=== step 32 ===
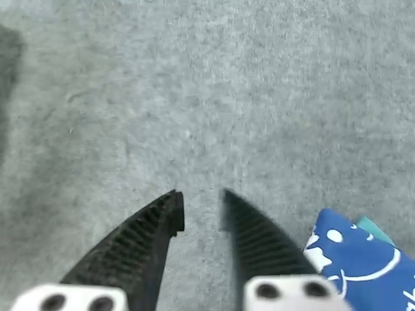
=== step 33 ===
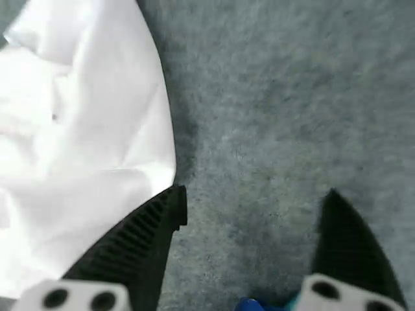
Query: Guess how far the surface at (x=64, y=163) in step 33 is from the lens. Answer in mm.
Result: It's 183 millimetres away.
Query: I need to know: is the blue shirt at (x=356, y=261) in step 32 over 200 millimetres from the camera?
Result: yes
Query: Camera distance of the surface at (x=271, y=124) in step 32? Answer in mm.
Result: Looks like 275 millimetres.
